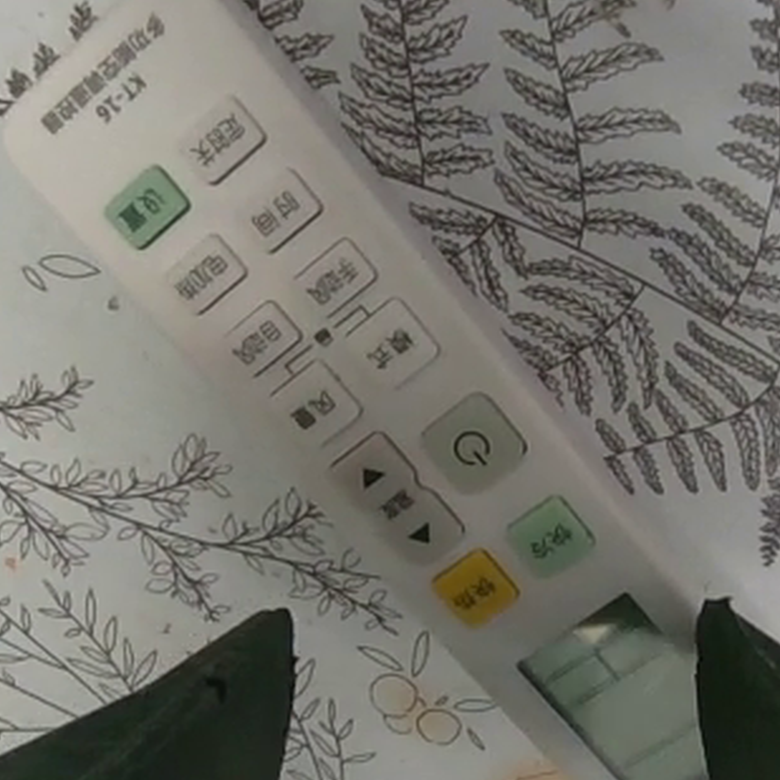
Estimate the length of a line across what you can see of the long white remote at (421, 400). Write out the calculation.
Physical span ≈ 3.6 cm
Edges: (313, 497), (496, 335)
Span in the image = √((496 - 313)² + (497 - 335)²) = 244 px
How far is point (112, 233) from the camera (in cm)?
13.3
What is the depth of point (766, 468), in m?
0.16
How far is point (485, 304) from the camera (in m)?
0.15
